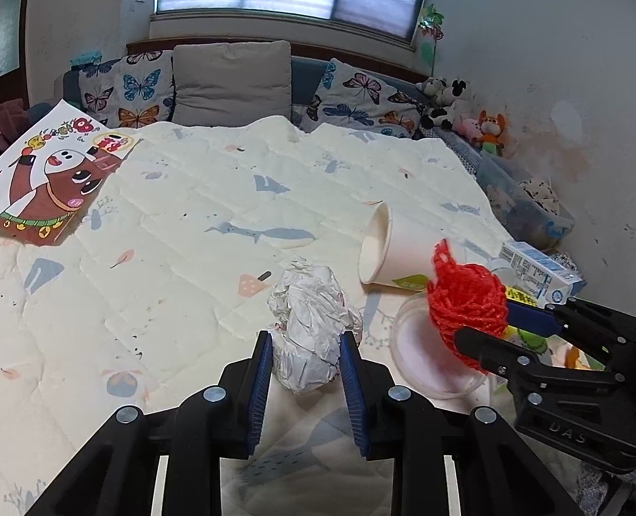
Q1. Please tell me the depth of the spot at pixel (x=441, y=262) as seen from the camera. Give it in centimeters.
A1. 17.3cm.

Q2. What's the range from the camera to the spot at pixel (x=451, y=114)? Give it in centimeters.
A2. 134.2cm.

Q3. Which one is more in the foreground, the spot at pixel (x=456, y=245) or the spot at pixel (x=488, y=61)?
A3. The spot at pixel (x=456, y=245).

Q4. Estimate the real-world distance between the spot at pixel (x=67, y=225) and the spot at pixel (x=105, y=240). Give it in centimeters.
A4. 6.6cm.

Q5. What distance is the spot at pixel (x=67, y=225) from the camera at? Give it in centimeters.
A5. 22.9cm.

Q6. The spot at pixel (x=522, y=399) closer than the spot at pixel (x=105, y=240)? True or false?
A6. True.

